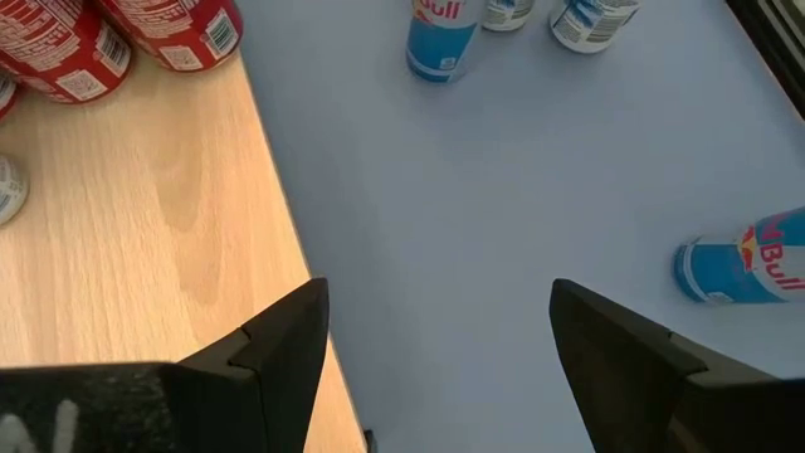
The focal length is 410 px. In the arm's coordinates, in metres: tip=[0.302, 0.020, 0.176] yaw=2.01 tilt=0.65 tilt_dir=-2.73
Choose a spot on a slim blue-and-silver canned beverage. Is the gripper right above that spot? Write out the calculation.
Slim blue-and-silver canned beverage: pixel (443, 32)
Spot straight below the gripper: (419, 327)
Offset right in the picture ≈ 0.014 m
Offset up in the picture ≈ 0.188 m
Picture right, in the arm's axes = (cos(yaw), sin(yaw)) = (cos(2.01), sin(2.01)) = (-0.425, 0.905)
Picture up, in the arm's axes = (-sin(yaw), cos(yaw)) = (-0.905, -0.425)
Move = offset right · picture right + offset up · picture up = 0.014 · (-0.425, 0.905) + 0.188 · (-0.905, -0.425) = (-0.176, -0.067) m
Target = tip + move = (0.302, 0.020) + (-0.176, -0.067) = (0.126, -0.047) m
Length of the move = √((-0.176)² + (-0.067)²) = 0.188 m
Lined up (within 0.02 m)? 0.188 ≥ 0.02, so no
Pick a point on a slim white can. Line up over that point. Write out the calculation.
Slim white can: pixel (498, 19)
Spot straight below the gripper: (419, 327)
Offset right in the picture ≈ 0.064 m
Offset up in the picture ≈ 0.239 m
Picture right, in the arm's axes = (cos(yaw), sin(yaw)) = (cos(2.01), sin(2.01)) = (-0.425, 0.905)
Picture up, in the arm's axes = (-sin(yaw), cos(yaw)) = (-0.905, -0.425)
Move = offset right · picture right + offset up · picture up = 0.064 · (-0.425, 0.905) + 0.239 · (-0.905, -0.425) = (-0.243, -0.044) m
Target = tip + move = (0.302, 0.020) + (-0.243, -0.044) = (0.059, -0.024) m
Length of the move = √((-0.243)² + (-0.044)²) = 0.247 m
Lined up before the move (within 0.02 m)? 0.247 ≥ 0.02, so no
